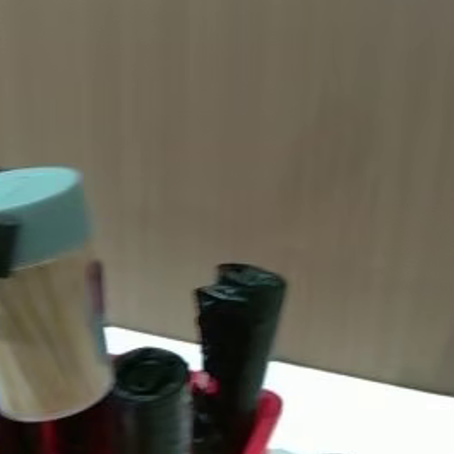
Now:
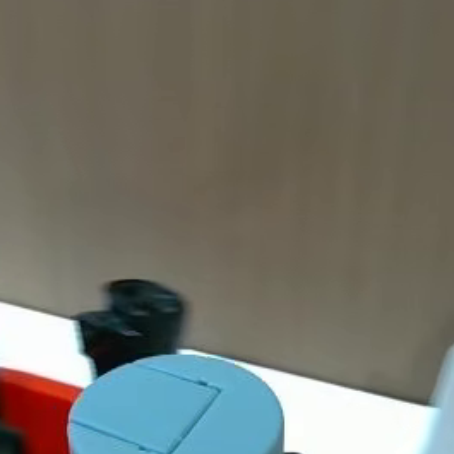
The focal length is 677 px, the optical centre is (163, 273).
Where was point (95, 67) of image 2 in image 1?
[173, 103]
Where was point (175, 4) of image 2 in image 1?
[248, 52]
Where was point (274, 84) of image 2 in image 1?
[331, 118]
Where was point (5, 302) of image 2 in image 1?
hidden
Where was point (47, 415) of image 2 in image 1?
hidden
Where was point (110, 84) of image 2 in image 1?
[185, 118]
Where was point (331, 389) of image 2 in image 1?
[370, 385]
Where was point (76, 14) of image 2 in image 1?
[160, 59]
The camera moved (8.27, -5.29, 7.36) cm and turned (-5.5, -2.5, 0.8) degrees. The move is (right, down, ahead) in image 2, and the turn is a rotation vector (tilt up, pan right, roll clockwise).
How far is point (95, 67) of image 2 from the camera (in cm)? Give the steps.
Same point in image 1: (173, 103)
Lens distortion: small
Without the rotation = (173, 103) rotated by (5.5, 2.5, -0.8) degrees = (200, 31)
Shift in x = 200 - 95 = 105 px
Pixels from centre = 200 - 163 = 37 px
Depth = (focal length × move right - pixels from centre × move ahead) / shift = (677 × 8.27 - 37 × 7.36) / 105 = (5598.79 - 272.32) / 105 = 5326.47 / 105 = 50.7 cm
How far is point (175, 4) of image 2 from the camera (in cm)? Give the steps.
Same point in image 1: (248, 52)
Lens distortion: small
Without the rotation = (248, 52) rotated by (5.5, 2.5, -0.8) degrees = (278, -26)
Shift in x = 278 - 175 = 103 px
Pixels from centre = 278 - 163 = 115 px
Depth = (focal length × move right - pixels from centre × move ahead) / shift = (677 × 8.27 - 115 × 7.36) / 103 = (5598.79 - 846.4) / 103 = 4752.39 / 103 = 46.1 cm
